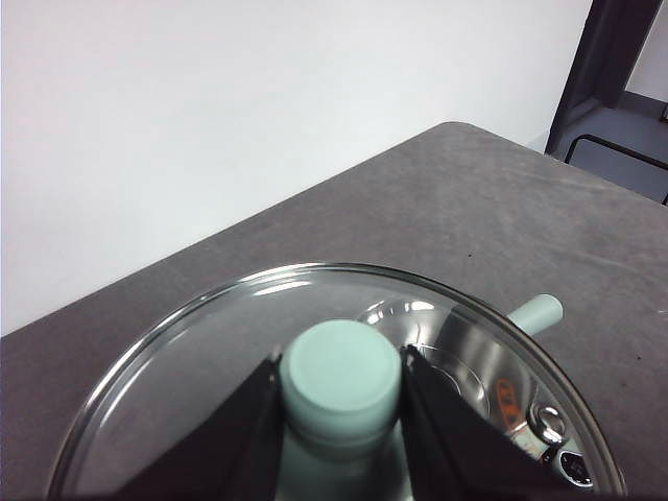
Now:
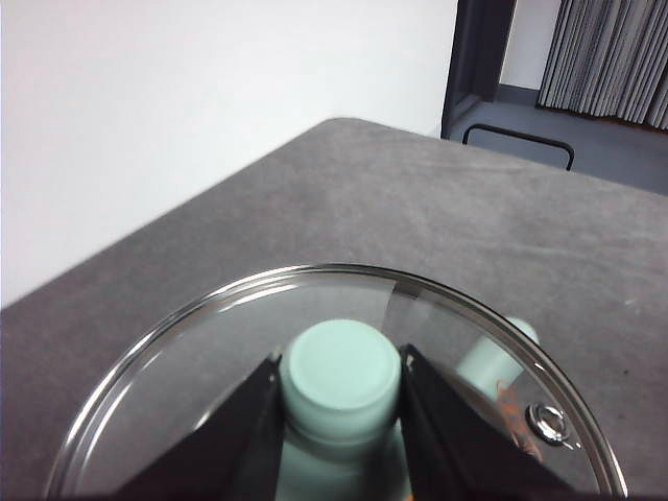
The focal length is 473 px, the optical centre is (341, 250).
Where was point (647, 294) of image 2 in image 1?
out of view
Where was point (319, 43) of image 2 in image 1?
[450, 61]
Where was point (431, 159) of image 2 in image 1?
[527, 170]
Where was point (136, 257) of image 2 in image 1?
[295, 214]
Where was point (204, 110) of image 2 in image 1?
[354, 112]
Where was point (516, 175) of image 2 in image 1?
[598, 195]
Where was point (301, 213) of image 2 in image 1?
[413, 200]
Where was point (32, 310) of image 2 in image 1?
[231, 238]
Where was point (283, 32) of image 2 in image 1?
[423, 54]
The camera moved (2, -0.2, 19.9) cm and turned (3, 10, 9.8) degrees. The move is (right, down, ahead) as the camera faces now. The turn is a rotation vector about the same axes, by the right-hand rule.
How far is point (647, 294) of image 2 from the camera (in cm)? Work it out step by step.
In image 1: out of view, so can't triangulate
Depth by eye ≈ 50.7 cm
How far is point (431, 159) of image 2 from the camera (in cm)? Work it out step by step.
In image 1: (527, 170)
Lens distortion: small
Corrected for the turn = (527, 170) rotated by (-3, -10, -9.8) degrees = (423, 177)
Shift in y = 177 - 159 = 18 px
Pixels from centre = 177 - 250 = -73 px
Depth = (focal length × move down - pixels from centre × move ahead) / shift = (473 × (-0.2) - (-73) × 19.9) / 18 = (-94.6 - (-1452.7)) / 18 = 1358.1 / 18 = 75.4 cm
